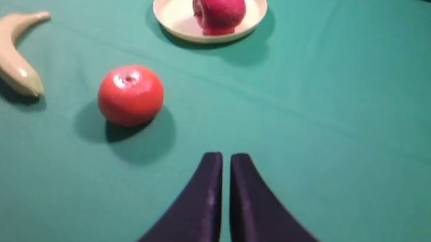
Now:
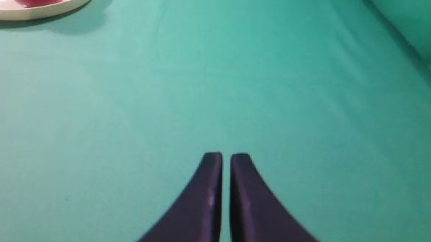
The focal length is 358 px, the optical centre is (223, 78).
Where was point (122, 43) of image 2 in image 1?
[279, 90]
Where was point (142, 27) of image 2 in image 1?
[298, 71]
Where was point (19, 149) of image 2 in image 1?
hidden
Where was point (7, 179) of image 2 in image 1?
hidden
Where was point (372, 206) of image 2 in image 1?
out of view
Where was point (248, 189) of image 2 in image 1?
on the gripper
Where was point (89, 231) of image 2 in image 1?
out of view
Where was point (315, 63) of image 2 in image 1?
out of view
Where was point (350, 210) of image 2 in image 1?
out of view
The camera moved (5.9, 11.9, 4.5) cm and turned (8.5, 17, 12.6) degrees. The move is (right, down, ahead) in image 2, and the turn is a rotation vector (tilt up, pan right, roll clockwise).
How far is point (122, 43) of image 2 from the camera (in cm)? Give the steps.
Same point in image 1: (279, 90)
Lens distortion: small
Without the rotation = (279, 90) rotated by (-8.5, -17, -12.6) degrees = (180, 143)
Parallax in y = 143 − 43 = 100 px
Pixels from centre = 143 − 78 = 65 px
Depth = (focal length × move down − pixels from centre × move ahead) / parallax = (358 × 11.9 − 65 × 4.5) / 100 = (4260.2 − 292.5) / 100 = 3967.7 / 100 = 39.7 cm
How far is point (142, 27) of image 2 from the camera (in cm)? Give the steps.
Same point in image 1: (298, 71)
Lens distortion: small
Without the rotation = (298, 71) rotated by (-8.5, -17, -12.6) degrees = (194, 120)
Parallax in y = 120 − 27 = 93 px
Pixels from centre = 120 − 78 = 42 px
Depth = (focal length × move down − pixels from centre × move ahead) / parallax = (358 × 11.9 − 42 × 4.5) / 93 = (4260.2 − 189) / 93 = 4071.2 / 93 = 43.8 cm
